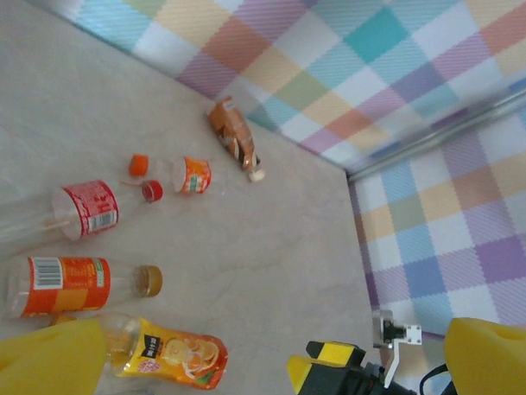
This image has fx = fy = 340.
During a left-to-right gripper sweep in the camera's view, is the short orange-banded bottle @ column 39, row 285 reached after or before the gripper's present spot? before
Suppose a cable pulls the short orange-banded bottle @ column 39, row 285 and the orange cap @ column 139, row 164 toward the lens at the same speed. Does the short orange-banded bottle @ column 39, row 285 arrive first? yes
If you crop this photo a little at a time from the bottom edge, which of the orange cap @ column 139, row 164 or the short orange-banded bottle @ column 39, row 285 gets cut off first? the short orange-banded bottle
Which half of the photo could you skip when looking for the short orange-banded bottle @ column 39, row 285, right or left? right
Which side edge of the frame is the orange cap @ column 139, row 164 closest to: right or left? left
